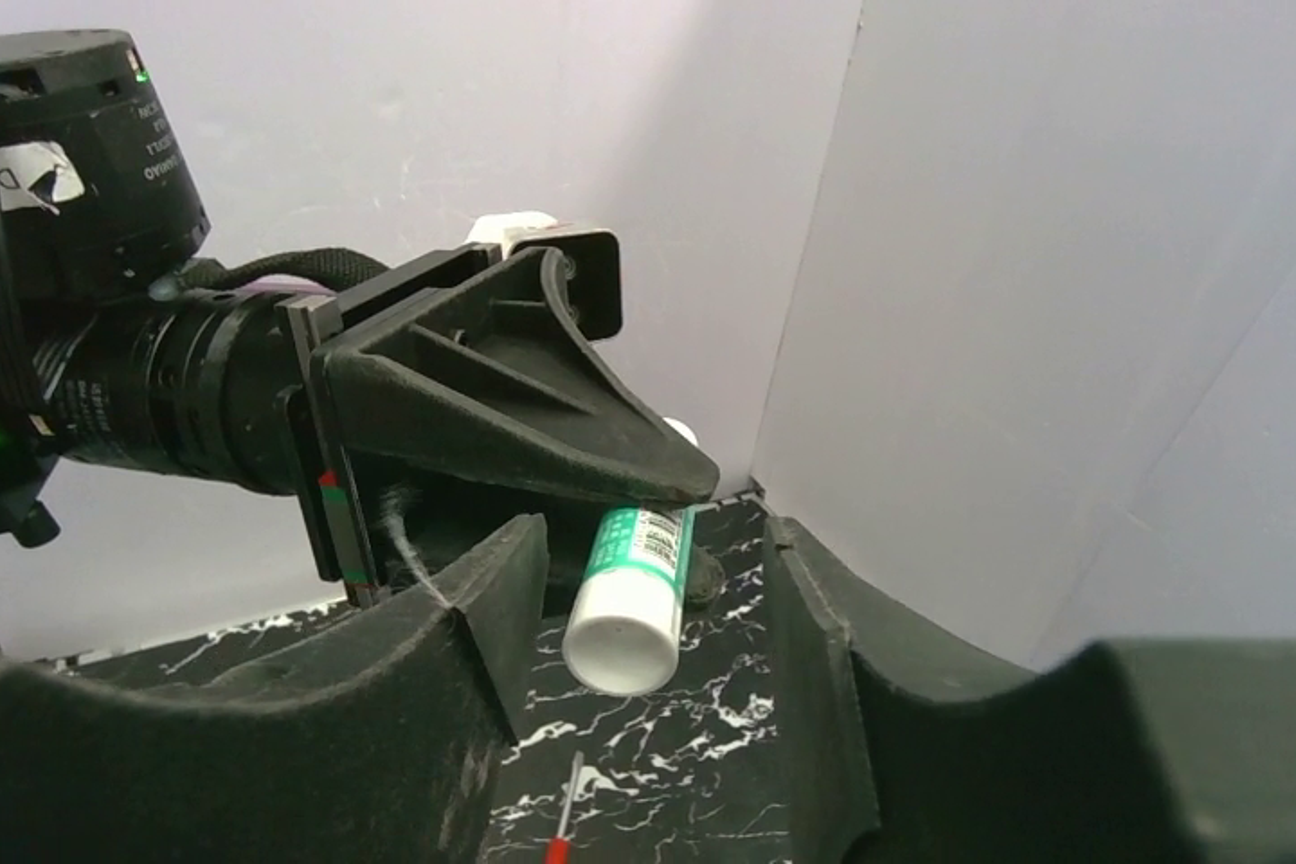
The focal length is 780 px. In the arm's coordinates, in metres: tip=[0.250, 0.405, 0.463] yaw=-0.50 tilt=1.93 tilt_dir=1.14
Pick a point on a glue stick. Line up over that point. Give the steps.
Glue stick: pixel (629, 607)
Spot straight below the gripper: (649, 532)
Offset right in the image ≈ -0.002 m
Offset up in the image ≈ -0.022 m
Image right, in the arm's axes = (cos(yaw), sin(yaw)) = (cos(-0.50), sin(-0.50)) = (0.878, -0.479)
Image up, in the arm's axes = (-sin(yaw), cos(yaw)) = (0.479, 0.878)
Move = offset right × image right + offset up × image up = -0.002 × (0.878, -0.479) + (-0.022) × (0.479, 0.878) = (-0.012, -0.018) m
New position = tip + move = (0.250, 0.405) + (-0.012, -0.018) = (0.238, 0.387) m
Length of the move = √((-0.012)² + (-0.018)²) = 0.022 m
Lined up before moving (within 0.02 m)? 0.022 ≥ 0.02, so no
